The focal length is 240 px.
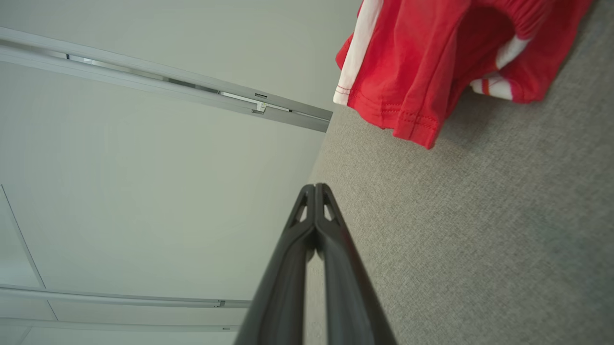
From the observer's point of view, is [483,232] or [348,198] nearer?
[483,232]

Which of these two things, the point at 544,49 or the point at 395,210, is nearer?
the point at 544,49

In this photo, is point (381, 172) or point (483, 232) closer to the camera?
point (483, 232)

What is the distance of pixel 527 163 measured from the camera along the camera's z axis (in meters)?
0.126

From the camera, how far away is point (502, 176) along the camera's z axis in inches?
5.35

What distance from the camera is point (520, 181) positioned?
0.128 metres

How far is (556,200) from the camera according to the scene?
4.41 inches

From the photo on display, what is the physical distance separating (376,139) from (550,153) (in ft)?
0.498

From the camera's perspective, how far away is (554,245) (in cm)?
11.0

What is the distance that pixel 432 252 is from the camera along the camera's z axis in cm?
17.1

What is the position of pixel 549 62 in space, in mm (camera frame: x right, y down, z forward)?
(123, -55, 113)

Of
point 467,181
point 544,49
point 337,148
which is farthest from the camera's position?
point 337,148

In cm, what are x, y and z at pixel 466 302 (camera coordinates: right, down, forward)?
(9.9, 8.2, 14.3)

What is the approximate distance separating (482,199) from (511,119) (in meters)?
0.050

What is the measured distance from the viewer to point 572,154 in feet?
0.358

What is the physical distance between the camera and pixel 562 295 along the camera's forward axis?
0.103 metres

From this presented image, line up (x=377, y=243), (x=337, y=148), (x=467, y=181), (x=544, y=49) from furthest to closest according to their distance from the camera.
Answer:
1. (x=337, y=148)
2. (x=377, y=243)
3. (x=467, y=181)
4. (x=544, y=49)

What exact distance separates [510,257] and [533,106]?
0.085m

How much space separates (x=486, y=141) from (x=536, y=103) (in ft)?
0.104

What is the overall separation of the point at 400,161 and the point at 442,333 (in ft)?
0.434

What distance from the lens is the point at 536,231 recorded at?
117 millimetres

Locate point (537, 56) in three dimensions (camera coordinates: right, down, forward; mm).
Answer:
(117, -58, 114)

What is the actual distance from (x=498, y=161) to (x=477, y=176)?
0.57 inches
